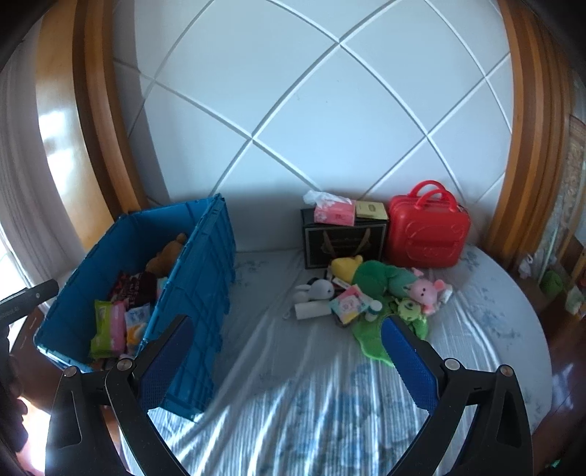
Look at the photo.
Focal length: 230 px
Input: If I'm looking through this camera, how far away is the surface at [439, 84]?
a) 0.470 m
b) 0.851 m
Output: a)
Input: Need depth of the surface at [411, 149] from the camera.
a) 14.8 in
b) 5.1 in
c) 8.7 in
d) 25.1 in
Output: d)
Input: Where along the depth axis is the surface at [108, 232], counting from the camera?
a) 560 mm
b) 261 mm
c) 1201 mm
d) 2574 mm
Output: a)
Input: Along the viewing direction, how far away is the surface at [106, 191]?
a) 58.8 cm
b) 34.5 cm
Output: a)
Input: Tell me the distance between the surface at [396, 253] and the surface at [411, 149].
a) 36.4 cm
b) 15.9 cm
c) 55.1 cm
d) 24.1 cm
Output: a)
